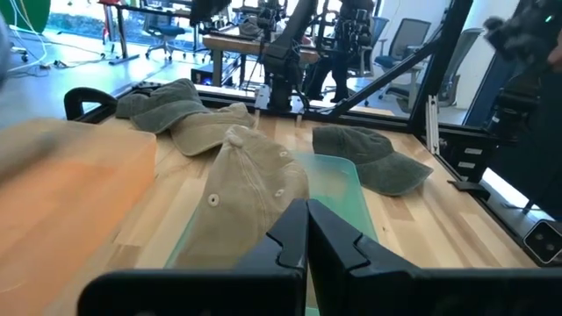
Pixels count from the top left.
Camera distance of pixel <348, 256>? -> Around 0.063 metres.
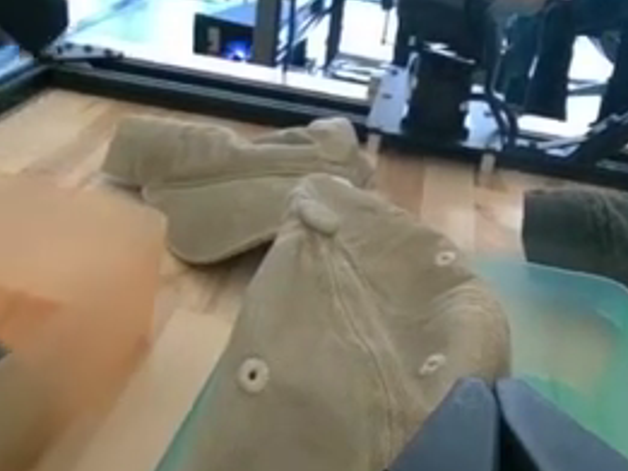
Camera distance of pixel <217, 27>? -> Around 2.579 metres.
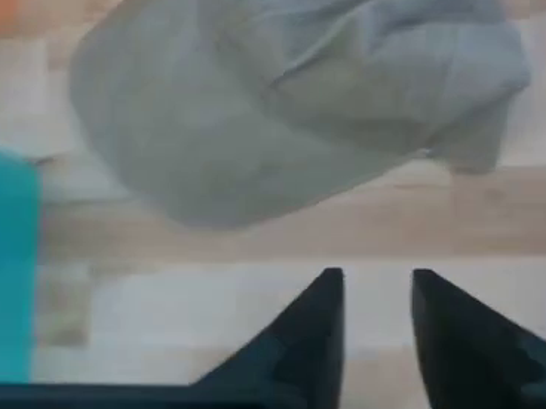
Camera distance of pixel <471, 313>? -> Around 0.077 metres.
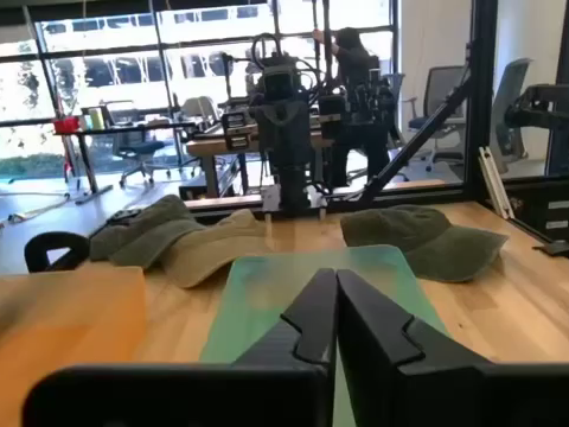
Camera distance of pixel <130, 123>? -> Around 4.105 metres.
